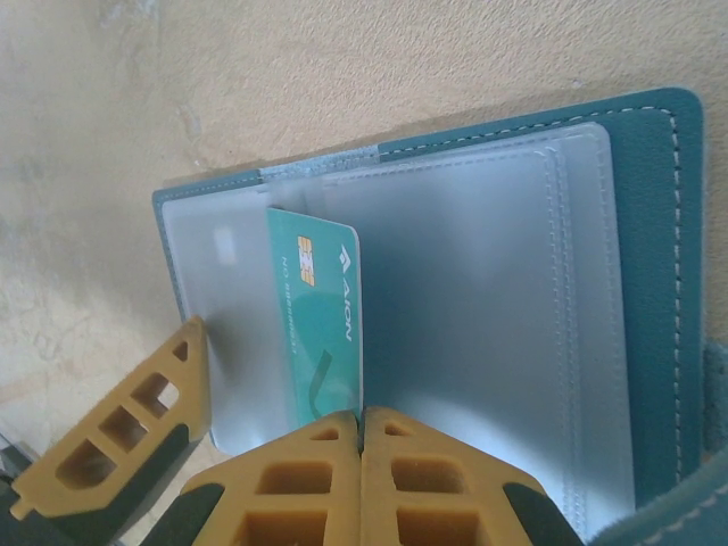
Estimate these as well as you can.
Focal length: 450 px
Prompt: Check: point (x=294, y=422) nearer than 300 millimeters to camera? Reply YES or NO.
Response: YES.

Prompt: Checking: how far is point (x=146, y=245) from my camera right now?
Response: 184 millimeters.

Prompt: how far away is point (x=373, y=56) from the camera in this shot
Response: 101 millimeters.

Prompt: how far between point (x=458, y=464) and point (x=294, y=422)
Response: 83 millimeters.

